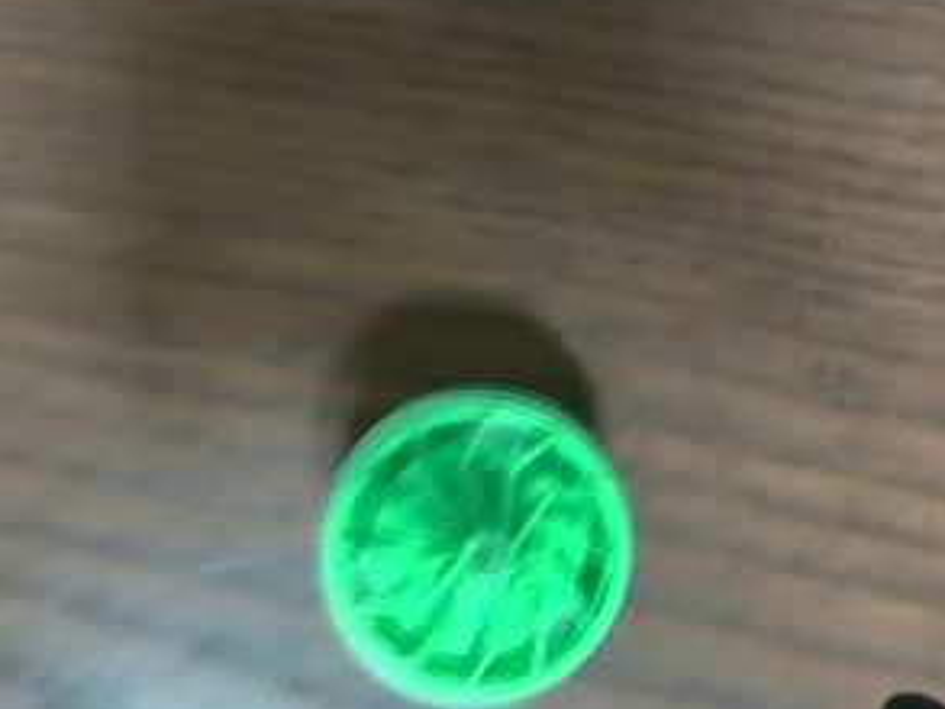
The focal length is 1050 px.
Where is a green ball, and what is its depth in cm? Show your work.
Location: (478, 526)
Endpoints: (320, 551), (630, 551)
Size in the image = 630 - 320 = 310 px
Physical size ≈ 5.1 cm
Distance from the camera = focal length * physical size / size in the image = 1050 * 5.1 / 310 = 17.3 cm
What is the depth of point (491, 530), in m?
0.171
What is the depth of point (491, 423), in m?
0.171
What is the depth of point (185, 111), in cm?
19.3
